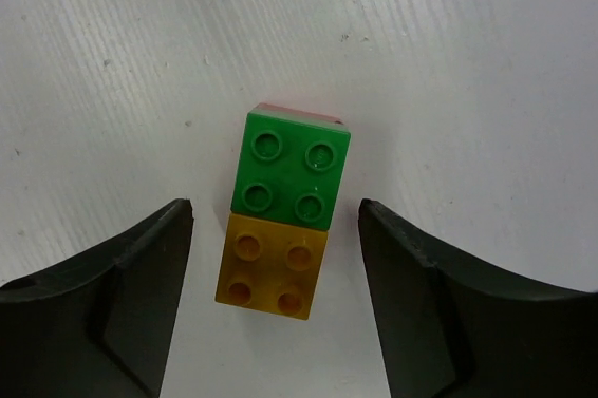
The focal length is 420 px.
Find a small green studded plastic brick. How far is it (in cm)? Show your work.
Position in the image: (294, 151)
Endpoints: (240, 156), (340, 177)
Apparent span = √((340 - 240)² + (177 - 156)²) = 102 px
True span ≈ 3.2 cm
Distance from the camera = focal length × true span / apparent span = 420 × 3.2 / 102 = 13.2 cm
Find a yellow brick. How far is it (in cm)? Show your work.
Position in the image: (271, 265)
Endpoints: (223, 257), (317, 276)
Apparent span = √((317 - 223)² + (276 - 257)²) = 96 px
True span ≈ 3.1 cm
Distance from the camera = focal length × true span / apparent span = 420 × 3.1 / 96 = 13.6 cm
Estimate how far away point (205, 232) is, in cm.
17.1
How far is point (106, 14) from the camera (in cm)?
15.7
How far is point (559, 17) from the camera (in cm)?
14.7
